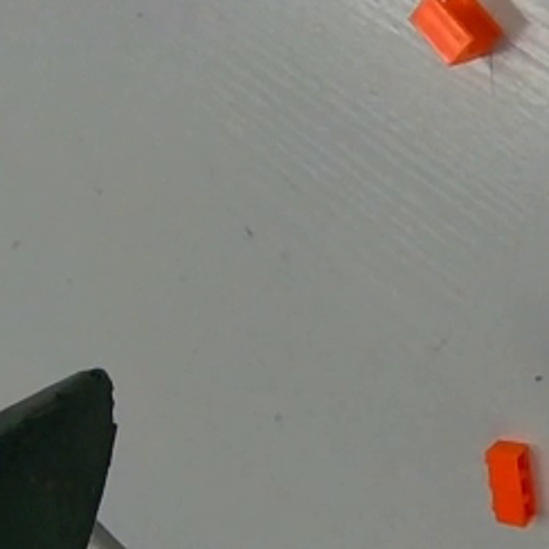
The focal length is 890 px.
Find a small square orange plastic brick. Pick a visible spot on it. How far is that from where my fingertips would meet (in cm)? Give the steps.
Where the fingertips would meet: at (350, 393), depth: about 14.9 cm
Small square orange plastic brick: at (507, 457), depth: about 25.3 cm
Ahead = object depth - fingertip depth = 25.3 - 14.9 = 10.4 cm
Right of the fingertips: about 4.1 cm
Down from the fingertips: about 3.1 cm
Distance = sqrt(ahead^2 + right^2 + down^2) = sqrt(10.4^2 + 4.1^2 + 3.1^2) = 11.6 cm
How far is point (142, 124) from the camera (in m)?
0.301
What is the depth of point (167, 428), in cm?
35.3
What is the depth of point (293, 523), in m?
0.328
